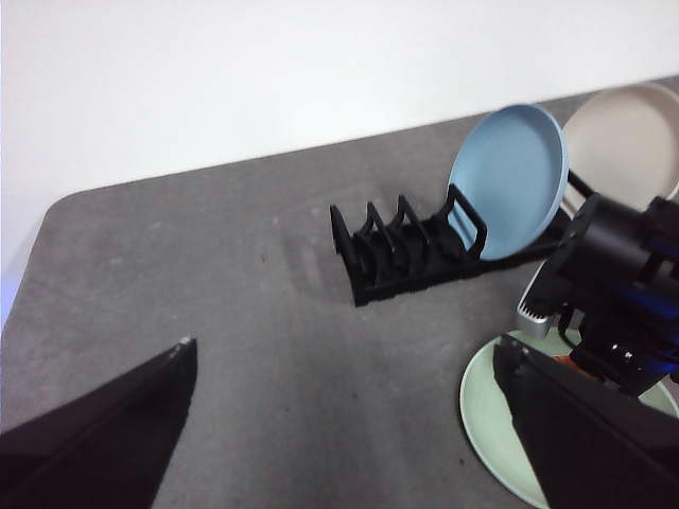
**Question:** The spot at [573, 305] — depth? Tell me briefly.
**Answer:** About 14.8 inches.

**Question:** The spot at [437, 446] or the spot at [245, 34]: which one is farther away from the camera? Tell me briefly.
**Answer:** the spot at [245, 34]

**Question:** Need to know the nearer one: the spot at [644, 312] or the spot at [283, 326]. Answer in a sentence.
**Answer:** The spot at [644, 312] is closest.

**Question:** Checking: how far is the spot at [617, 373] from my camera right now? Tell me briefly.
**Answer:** Depth: 14.3 inches.

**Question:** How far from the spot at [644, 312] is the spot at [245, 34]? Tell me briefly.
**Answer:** 26.7 inches

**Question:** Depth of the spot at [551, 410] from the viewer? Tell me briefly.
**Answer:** 4.1 inches or so.

